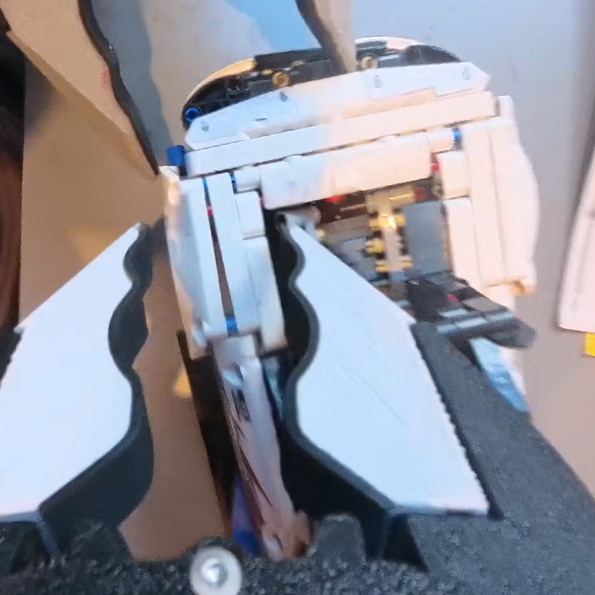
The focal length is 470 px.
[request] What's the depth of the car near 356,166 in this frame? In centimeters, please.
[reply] Approximately 16.0 cm.
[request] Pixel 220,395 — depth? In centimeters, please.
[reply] Around 18.1 cm.
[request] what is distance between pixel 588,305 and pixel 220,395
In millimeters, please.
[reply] Just about 175 mm.
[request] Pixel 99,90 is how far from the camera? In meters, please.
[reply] It's about 0.132 m away.
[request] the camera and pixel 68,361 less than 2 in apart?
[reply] No
